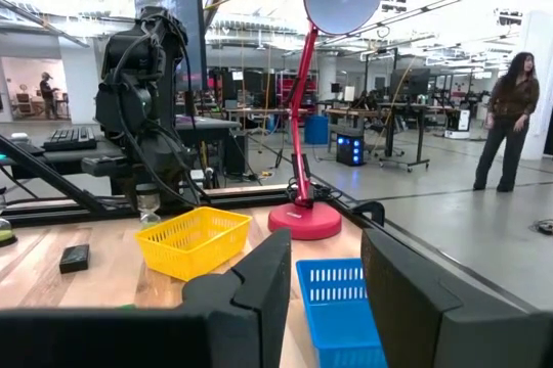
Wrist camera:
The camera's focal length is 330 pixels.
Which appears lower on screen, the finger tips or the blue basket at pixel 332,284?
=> The blue basket at pixel 332,284.
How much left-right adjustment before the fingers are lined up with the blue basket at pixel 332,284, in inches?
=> Right: 1.4 in.
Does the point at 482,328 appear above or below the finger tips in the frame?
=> Below.
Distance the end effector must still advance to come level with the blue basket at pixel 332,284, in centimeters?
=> 25.3 cm.
